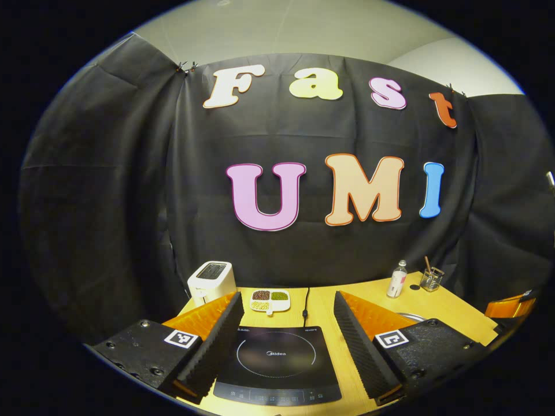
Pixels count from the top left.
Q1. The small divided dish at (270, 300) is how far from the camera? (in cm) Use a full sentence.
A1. The camera is separated from the small divided dish at (270, 300) by 62.6 centimetres.

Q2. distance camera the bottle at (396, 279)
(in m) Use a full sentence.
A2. The estimated depth of the bottle at (396, 279) from the camera is 0.544 metres.

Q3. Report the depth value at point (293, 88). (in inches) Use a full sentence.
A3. Relative to the camera, point (293, 88) sits at a depth of 25.8 inches.

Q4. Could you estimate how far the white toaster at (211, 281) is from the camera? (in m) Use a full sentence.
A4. Looking through the camera, the white toaster at (211, 281) is about 0.508 metres away.

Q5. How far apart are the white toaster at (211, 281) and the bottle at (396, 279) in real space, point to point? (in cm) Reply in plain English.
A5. Straight-line distance, the white toaster at (211, 281) to the bottle at (396, 279): 65.9 centimetres.

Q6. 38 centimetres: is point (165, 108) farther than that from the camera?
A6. Yes.

